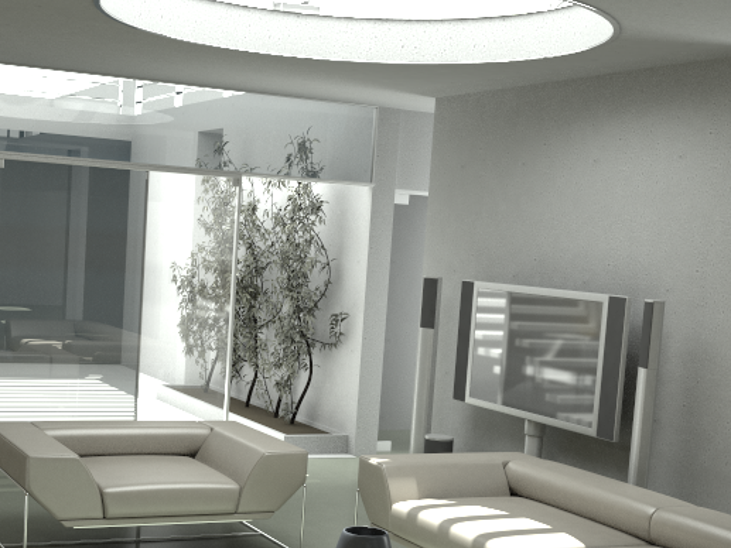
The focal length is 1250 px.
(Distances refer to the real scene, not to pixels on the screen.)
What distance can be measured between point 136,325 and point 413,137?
265cm

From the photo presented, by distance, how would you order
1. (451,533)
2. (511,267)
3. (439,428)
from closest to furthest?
(451,533)
(511,267)
(439,428)

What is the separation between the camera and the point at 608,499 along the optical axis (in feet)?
19.1

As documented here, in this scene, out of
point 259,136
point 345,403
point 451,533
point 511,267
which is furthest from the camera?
point 345,403

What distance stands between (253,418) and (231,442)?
3.90 m

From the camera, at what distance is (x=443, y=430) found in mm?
8612

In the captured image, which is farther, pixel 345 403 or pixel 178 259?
pixel 345 403

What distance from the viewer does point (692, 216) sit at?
6.63 m

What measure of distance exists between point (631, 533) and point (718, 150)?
2045 millimetres

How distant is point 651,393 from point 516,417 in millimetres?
1623

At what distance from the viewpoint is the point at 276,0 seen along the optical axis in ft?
23.4

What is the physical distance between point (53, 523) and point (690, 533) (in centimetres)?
347

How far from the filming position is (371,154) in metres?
9.66

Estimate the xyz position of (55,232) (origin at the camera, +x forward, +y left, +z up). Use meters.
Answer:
(8.49, 2.11, 0.29)

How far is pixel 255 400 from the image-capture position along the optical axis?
11466mm

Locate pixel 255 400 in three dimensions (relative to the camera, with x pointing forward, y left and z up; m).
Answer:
(11.47, 1.02, -1.16)

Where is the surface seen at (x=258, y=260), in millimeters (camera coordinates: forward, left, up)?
(11153, 957, 117)

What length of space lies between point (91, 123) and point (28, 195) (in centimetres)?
67

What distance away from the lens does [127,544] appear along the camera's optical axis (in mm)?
6481

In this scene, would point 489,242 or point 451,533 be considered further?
point 489,242

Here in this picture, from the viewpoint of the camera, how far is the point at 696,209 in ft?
21.7

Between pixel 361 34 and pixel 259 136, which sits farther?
pixel 259 136

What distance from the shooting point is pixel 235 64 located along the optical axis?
7777 mm
